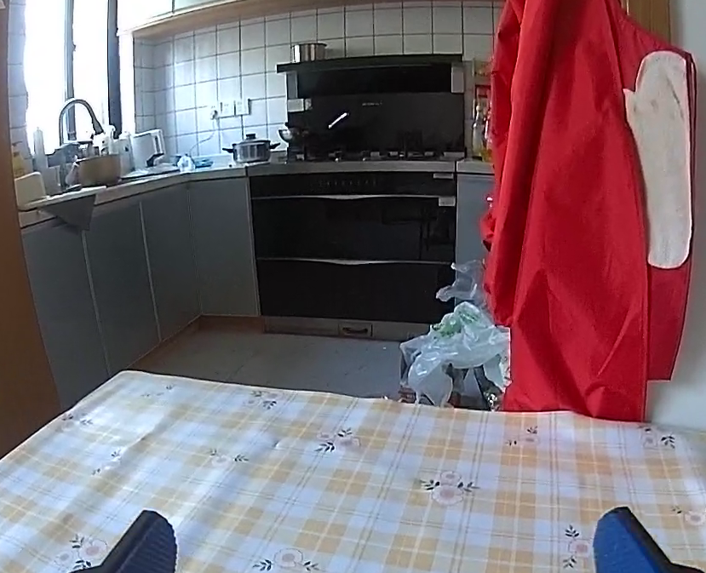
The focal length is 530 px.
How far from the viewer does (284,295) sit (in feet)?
7.873

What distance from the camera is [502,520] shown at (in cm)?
53.6

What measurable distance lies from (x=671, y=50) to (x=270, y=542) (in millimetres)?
757

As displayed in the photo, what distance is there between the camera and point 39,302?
1490 millimetres

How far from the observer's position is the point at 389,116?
247.2cm

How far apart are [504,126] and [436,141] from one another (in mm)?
1755

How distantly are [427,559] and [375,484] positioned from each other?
0.144m

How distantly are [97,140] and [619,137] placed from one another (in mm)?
2642

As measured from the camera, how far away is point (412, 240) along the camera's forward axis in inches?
85.23

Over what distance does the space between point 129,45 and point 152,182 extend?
1198 millimetres

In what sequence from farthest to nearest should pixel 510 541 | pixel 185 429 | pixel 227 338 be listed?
pixel 227 338 → pixel 185 429 → pixel 510 541

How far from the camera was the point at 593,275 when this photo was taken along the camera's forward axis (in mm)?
654

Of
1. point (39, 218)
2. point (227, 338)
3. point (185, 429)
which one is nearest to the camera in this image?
point (185, 429)

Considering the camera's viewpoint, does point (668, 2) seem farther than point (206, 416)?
No

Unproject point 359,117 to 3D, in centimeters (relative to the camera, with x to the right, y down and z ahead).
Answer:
(2.5, -84.0, 250.3)

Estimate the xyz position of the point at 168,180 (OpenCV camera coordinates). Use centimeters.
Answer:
(-80.4, -48.0, 217.4)

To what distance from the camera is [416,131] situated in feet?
8.057

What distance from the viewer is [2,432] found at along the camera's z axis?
121.5 centimetres

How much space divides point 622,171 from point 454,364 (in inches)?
34.76

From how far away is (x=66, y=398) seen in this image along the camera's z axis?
1599mm

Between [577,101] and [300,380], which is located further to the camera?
[300,380]

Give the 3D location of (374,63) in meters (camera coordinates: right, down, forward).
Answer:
(0.088, -1.093, 2.396)

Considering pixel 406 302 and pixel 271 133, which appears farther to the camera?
pixel 271 133
